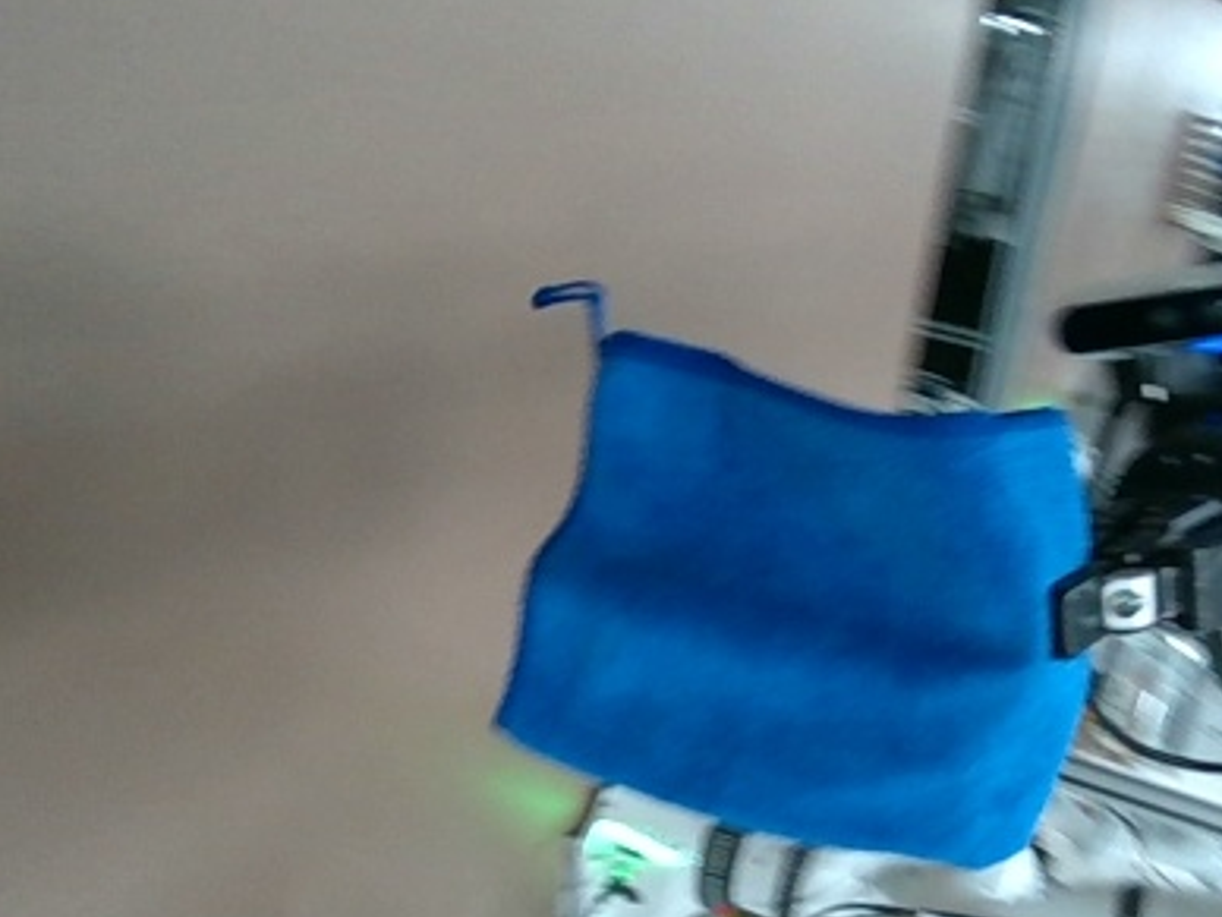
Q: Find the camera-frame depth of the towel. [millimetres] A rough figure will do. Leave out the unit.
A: 421
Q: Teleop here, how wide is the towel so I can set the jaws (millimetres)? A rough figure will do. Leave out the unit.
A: 180
